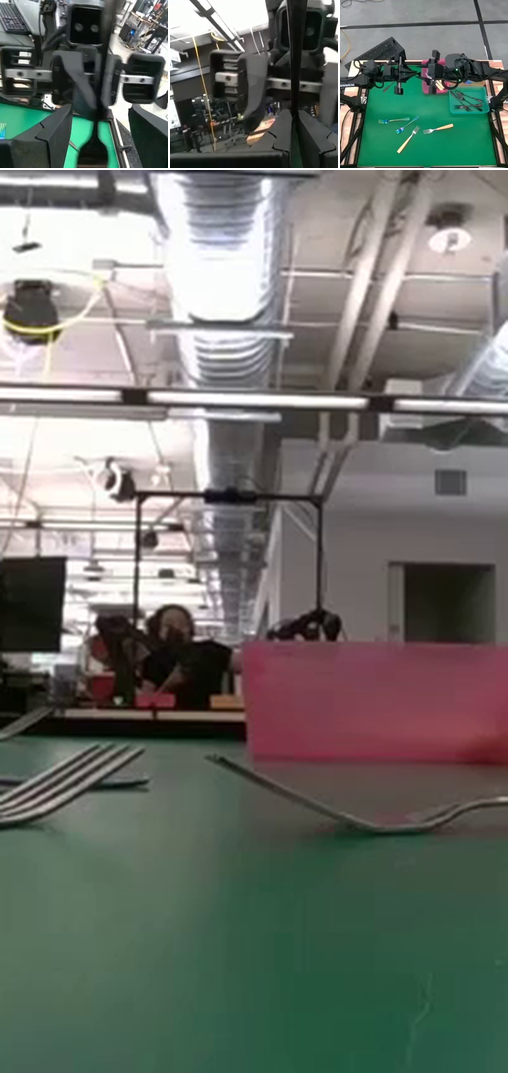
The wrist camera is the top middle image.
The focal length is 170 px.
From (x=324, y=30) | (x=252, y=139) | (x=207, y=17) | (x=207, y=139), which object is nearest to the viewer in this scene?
(x=324, y=30)

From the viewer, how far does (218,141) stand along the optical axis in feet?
16.23

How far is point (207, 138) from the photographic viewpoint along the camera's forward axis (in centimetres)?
494.2

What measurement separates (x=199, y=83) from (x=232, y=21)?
1989 millimetres

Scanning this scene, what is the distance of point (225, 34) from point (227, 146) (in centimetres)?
302.0

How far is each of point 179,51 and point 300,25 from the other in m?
5.47

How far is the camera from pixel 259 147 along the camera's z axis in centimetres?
6.1

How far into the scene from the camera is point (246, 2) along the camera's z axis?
11.505ft

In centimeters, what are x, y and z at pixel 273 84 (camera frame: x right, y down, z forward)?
(2.1, 0.0, 17.7)

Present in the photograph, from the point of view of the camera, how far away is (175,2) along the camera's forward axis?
3206 millimetres

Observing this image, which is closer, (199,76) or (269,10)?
(269,10)

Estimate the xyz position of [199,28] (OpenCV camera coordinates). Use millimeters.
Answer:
(-1304, -1349, 4422)

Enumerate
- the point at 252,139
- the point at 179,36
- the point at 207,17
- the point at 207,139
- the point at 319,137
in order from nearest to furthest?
1. the point at 319,137
2. the point at 252,139
3. the point at 207,17
4. the point at 179,36
5. the point at 207,139

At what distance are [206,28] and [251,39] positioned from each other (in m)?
1.15

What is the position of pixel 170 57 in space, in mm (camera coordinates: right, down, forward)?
(-2079, -676, 4657)

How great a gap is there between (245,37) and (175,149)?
3.71 metres

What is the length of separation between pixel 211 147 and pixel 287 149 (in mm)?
5241

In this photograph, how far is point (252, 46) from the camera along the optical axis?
472.9 cm

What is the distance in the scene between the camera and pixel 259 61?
0.524ft

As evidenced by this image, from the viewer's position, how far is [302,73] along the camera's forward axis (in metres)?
0.17

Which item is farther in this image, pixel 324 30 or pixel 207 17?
pixel 207 17

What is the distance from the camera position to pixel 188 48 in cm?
509.2
